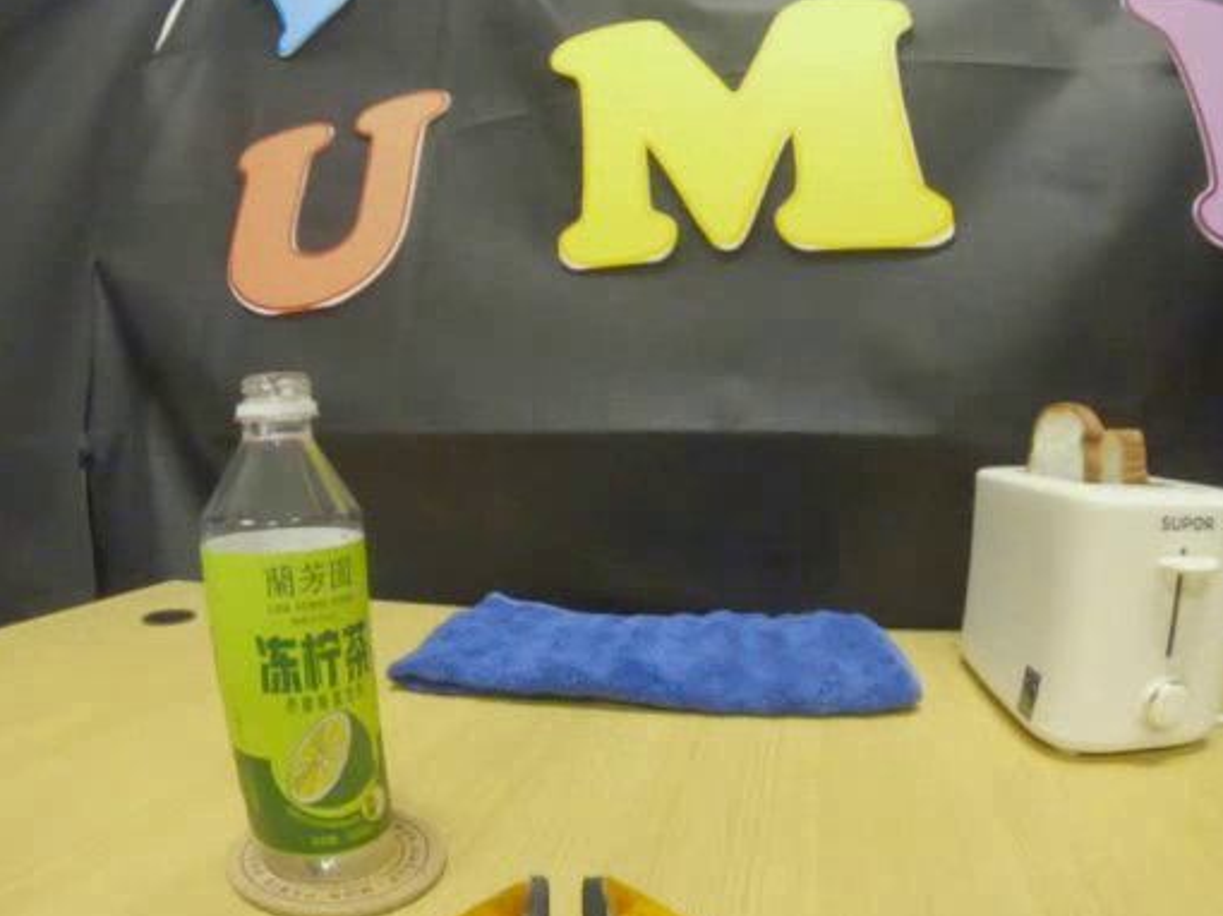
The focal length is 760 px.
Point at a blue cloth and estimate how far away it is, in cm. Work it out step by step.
Location: (734, 665)
Edge pixels: (422, 645), (910, 669)
Size in the image = sqrt((910 - 422)^2 + (669 - 645)^2) = 489 px
Real size ≈ 34.4 cm
Distance from the camera = focal length * real size / size in the image = 760 * 34.4 / 489 = 53.5 cm
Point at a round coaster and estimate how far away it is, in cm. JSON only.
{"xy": [351, 898], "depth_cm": 24.8}
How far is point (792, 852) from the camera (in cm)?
28.9
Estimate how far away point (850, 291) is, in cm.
56.9
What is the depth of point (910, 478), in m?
0.57
